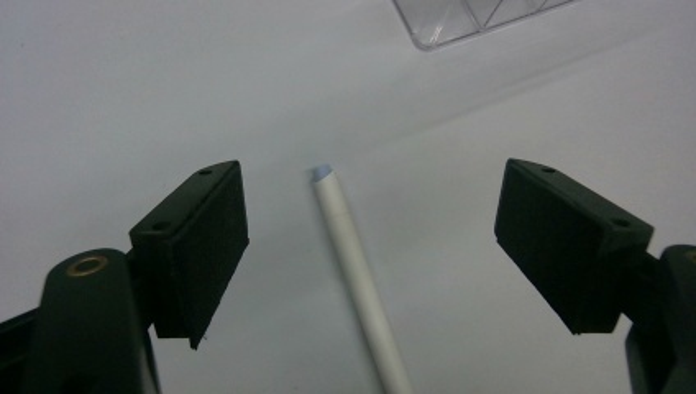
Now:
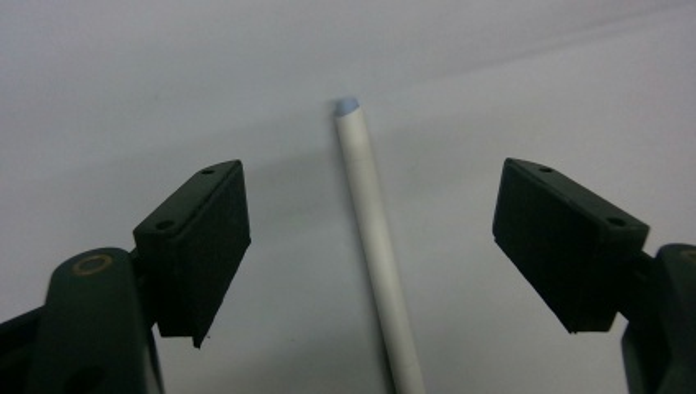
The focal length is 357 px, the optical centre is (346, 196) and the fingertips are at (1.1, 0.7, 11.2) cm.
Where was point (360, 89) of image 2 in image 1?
[333, 157]
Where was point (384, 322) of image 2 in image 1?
[379, 359]
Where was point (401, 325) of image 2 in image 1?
[390, 355]
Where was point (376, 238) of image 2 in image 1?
[361, 282]
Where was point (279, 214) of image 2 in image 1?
[271, 273]
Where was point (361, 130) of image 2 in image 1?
[337, 189]
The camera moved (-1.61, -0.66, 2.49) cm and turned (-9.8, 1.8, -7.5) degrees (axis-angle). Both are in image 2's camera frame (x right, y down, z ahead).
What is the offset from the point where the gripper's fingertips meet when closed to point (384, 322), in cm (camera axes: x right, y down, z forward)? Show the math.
Match in image 1: (379, 359)
Lens distortion: small
With the camera's turn undone = (379, 359) rotated by (9.8, -1.8, 7.5) degrees = (350, 292)
Shift in x = 350 − 384 = -34 px
Pixels from centre = 350 − 346 = 4 px
Depth = (focal length × move right − pixels from centre × move ahead) / shift = (357 × (-1.61) − 4 × 2.49) / (-34) = (-574.77 − 9.96) / (-34) = -584.73 / (-34) = 17.2 cm
Right of the camera = (x − centre x) × depth / focal length = (384 − 346) × 17.2 / 357 = 1.8 cm
Down from the camera = (y − centre y) × depth / focal length = (322 − 196) × 17.2 / 357 = 6.1 cm
From the fingertips = (right, down, depth) − fingertips = (1.8, 6.1, 17.2) − (1.1, 0.7, 11.2) = (0.7, 5.4, 6.0) cm
Between the fingers? no
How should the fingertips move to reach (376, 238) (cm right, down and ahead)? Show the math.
Match in image 1: (361, 282)
Lens distortion: small
With the camera's turn undone = (361, 282) rotated by (9.8, -1.8, 7.5) degrees = (342, 220)
Shift in x = 342 − 376 = -34 px
Pixels from centre = 342 − 346 = -4 px
Depth = (focal length × move right − pixels from centre × move ahead) / shift = (357 × (-1.61) − (-4) × 2.49) / (-34) = (-574.77 − (-9.96)) / (-34) = -564.81 / (-34) = 16.6 cm
Right of the camera = (x − centre x) × depth / focal length = (376 − 346) × 16.6 / 357 = 1.4 cm
Down from the camera = (y − centre y) × depth / focal length = (238 − 196) × 16.6 / 357 = 2.0 cm
From the fingertips = (right, down, depth) − fingertips = (1.4, 2.0, 16.6) − (1.1, 0.7, 11.2) = (0.3, 1.3, 5.4) cm
Between the fingers? no
